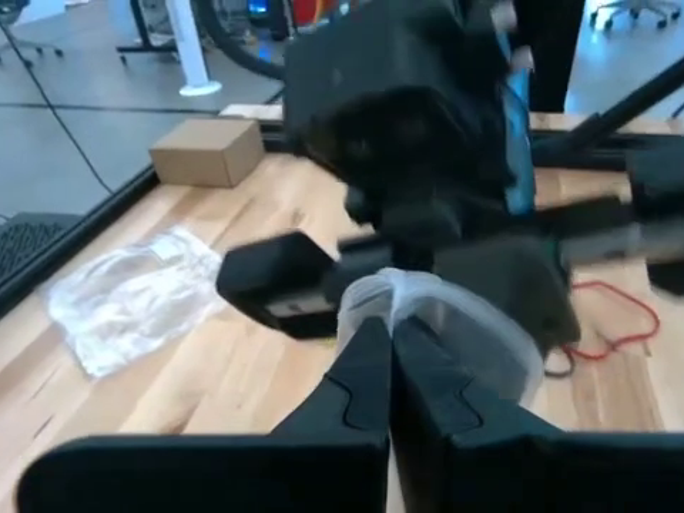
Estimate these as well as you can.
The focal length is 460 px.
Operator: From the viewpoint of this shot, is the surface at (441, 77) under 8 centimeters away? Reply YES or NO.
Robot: NO
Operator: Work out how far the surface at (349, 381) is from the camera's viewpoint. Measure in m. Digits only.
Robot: 0.072
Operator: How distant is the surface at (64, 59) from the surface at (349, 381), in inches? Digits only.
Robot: 218.3
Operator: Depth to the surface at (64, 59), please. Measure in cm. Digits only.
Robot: 449.6
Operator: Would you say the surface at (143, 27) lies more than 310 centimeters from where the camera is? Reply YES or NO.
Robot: YES
